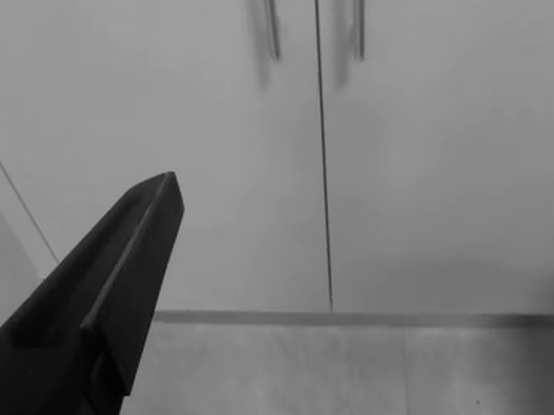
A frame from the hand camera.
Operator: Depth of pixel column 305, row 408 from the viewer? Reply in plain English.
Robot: The camera is 79.9 cm from pixel column 305, row 408.
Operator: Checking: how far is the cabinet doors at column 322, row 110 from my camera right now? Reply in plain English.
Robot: About 56.2 cm.
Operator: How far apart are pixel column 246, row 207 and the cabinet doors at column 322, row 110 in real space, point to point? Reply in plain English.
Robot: That's roughly 17.4 cm.
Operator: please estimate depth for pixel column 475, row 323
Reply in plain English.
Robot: Roughly 86.2 cm.
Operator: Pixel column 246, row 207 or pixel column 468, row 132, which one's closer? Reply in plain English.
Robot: Should be pixel column 468, row 132.
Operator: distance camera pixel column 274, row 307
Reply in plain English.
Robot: It's 81.1 cm away.
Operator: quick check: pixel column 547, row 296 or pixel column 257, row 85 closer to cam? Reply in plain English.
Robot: Pixel column 257, row 85, by the look of it.
